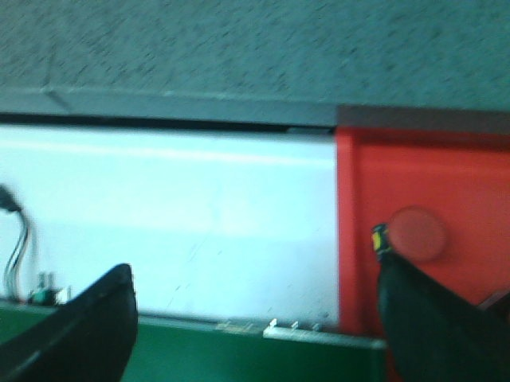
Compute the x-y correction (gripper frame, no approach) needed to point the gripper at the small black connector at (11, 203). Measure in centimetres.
left 22.7, then down 7.6
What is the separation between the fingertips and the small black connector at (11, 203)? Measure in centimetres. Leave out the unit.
34.0
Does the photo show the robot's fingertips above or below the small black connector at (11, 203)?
below
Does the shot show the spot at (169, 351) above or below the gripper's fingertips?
below
